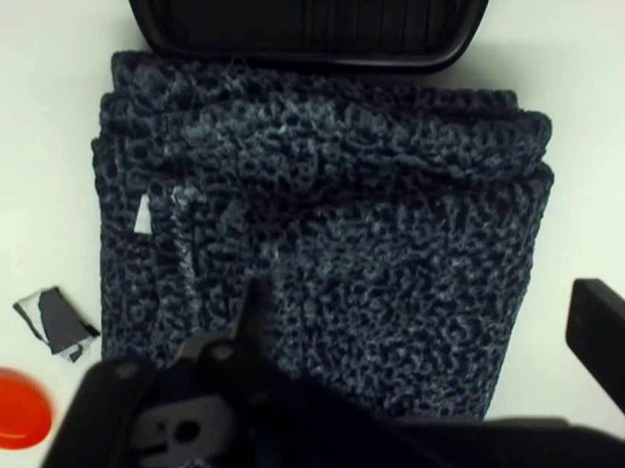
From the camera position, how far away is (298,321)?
0.391m

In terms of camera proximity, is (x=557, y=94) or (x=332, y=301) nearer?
(x=332, y=301)

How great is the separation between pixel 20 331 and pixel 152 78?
31.3 centimetres

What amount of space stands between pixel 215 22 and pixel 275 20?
4.6 cm

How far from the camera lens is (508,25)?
1.357ft

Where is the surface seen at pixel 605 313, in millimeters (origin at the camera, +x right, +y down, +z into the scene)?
(73, 20, 138)

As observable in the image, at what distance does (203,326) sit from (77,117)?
0.206 meters

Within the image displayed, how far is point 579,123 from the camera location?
17.37 inches

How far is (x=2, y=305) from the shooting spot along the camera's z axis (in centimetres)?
52.4

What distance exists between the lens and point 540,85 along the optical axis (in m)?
0.431

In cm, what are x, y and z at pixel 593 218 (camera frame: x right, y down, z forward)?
(24.3, -1.4, 47.5)

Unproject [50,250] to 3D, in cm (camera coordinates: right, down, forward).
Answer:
(-23.7, 1.5, 49.7)

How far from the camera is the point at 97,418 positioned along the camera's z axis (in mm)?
95

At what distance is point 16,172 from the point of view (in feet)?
1.556

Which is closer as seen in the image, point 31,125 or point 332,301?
point 332,301

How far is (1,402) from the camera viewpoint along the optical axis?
0.562 metres

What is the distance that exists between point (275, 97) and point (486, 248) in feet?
0.561

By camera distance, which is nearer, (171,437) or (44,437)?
(171,437)

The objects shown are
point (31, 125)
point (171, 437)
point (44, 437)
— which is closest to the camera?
point (171, 437)

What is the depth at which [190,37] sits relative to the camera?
16.47 inches

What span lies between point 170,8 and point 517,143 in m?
0.269

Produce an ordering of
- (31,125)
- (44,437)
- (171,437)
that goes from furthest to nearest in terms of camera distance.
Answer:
(44,437), (31,125), (171,437)

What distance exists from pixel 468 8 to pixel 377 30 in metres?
0.066
